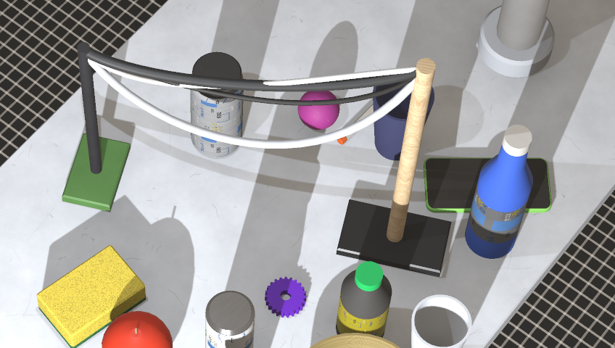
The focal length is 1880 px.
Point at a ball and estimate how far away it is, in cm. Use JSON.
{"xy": [318, 113], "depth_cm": 223.8}
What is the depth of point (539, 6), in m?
2.228
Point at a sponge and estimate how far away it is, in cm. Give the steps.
Position in the image: (91, 296)
Opposite edges: (51, 324), (131, 269)
Span in pixels = √((131 − 51)² + (324 − 269)²) = 97 px
Physical span ≈ 10.8 cm
Depth = focal length × physical span ÷ span in pixels = 1880 × 10.8 ÷ 97 = 209.3 cm
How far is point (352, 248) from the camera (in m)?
2.183
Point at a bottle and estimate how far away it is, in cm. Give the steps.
Position in the image: (364, 301)
Opposite edges: (340, 296), (389, 302)
Span in pixels = √((389 − 340)² + (302 − 296)²) = 49 px
Physical span ≈ 5.4 cm
Depth = focal length × physical span ÷ span in pixels = 1880 × 5.4 ÷ 49 = 207.2 cm
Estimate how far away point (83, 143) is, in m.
2.235
